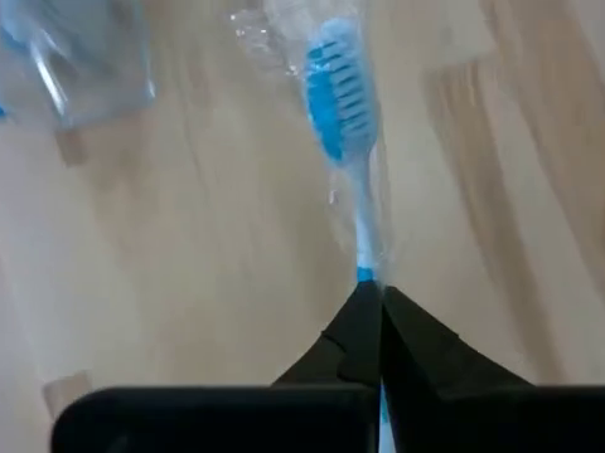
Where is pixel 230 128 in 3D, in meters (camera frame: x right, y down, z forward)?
(-0.034, -0.046, 0.197)

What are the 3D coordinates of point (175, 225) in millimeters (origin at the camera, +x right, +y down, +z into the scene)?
(-58, 0, 196)

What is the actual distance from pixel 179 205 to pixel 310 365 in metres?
0.15

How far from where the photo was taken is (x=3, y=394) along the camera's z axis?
0.652ft

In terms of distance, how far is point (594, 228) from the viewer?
0.18 m

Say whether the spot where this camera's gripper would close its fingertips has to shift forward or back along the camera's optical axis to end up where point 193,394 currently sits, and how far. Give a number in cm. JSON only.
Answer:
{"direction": "back", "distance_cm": 7.1}

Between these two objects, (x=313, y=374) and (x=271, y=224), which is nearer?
(x=313, y=374)

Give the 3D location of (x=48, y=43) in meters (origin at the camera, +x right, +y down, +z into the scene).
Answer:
(-0.122, -0.089, 0.208)

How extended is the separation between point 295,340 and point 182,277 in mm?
60

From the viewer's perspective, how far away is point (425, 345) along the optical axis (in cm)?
7.0

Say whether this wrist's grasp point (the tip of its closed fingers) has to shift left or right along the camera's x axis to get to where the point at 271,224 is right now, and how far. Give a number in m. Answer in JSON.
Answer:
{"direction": "left", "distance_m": 0.034}

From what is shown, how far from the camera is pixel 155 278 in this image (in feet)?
0.64

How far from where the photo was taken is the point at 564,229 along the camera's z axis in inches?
7.03

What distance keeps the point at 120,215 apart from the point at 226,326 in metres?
0.07

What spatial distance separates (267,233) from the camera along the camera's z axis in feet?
0.63

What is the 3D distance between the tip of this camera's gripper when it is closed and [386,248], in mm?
81

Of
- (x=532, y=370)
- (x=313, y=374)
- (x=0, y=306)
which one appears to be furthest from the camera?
(x=0, y=306)

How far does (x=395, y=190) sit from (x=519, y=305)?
0.08m

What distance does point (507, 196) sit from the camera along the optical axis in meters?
0.18

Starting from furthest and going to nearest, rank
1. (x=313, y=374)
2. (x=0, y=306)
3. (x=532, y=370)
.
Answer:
(x=0, y=306)
(x=532, y=370)
(x=313, y=374)

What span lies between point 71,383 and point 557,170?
24.7 centimetres

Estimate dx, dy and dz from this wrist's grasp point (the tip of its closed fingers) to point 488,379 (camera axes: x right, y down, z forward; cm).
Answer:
(0.7, 0.3, -5.1)

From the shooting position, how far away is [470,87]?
0.19m

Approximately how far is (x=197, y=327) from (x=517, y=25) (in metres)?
0.21

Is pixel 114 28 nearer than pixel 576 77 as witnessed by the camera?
No

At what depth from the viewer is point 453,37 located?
0.619 ft
